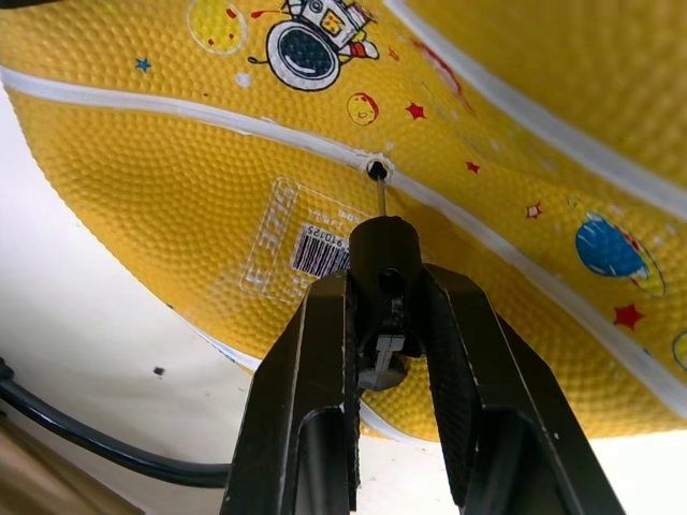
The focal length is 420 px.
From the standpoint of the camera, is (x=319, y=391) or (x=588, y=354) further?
(x=588, y=354)

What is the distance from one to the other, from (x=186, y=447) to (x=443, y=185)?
168 mm

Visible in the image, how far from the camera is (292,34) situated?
0.104 m

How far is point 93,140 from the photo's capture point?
0.112 m

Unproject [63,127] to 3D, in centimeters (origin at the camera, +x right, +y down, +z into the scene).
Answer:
(-7.4, -3.4, 11.0)

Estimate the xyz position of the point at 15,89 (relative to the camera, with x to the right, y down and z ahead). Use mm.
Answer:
(-83, -42, 105)

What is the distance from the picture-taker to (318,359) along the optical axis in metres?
0.067

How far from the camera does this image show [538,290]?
0.099m

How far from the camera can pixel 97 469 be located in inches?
7.62

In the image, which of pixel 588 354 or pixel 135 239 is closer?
pixel 588 354

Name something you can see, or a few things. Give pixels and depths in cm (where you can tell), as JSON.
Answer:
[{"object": "barcode label", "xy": [312, 245], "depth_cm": 11.9}, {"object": "small black fitting", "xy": [378, 250], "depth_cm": 9.5}, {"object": "needle", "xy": [382, 201]}]

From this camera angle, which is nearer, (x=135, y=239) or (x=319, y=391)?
(x=319, y=391)

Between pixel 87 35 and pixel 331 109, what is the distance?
0.062 m

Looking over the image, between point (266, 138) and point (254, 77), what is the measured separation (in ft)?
0.053

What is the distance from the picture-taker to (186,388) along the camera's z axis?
7.62 inches

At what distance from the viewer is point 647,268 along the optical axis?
0.271 ft

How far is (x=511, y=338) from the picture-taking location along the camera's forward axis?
0.232 feet
